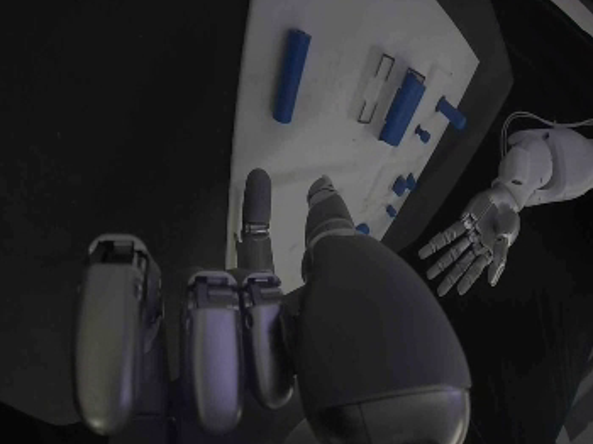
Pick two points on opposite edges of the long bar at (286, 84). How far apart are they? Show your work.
True span ≈ 4.9 cm
Endpoints: (278, 120), (299, 31)
Span in the image = sqrt((299 - 278)^2 + (120 - 31)^2) = 91 px
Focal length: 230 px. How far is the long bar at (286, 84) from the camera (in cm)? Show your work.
Depth = focal length * true span / span in the image = 230 * 4.9 / 91 = 12.4 cm
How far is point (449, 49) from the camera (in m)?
0.20
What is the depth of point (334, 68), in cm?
15.4
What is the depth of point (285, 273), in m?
0.30
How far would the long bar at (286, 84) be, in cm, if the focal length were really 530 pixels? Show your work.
Depth = focal length * true span / span in the image = 530 * 4.9 / 91 = 28.5 cm
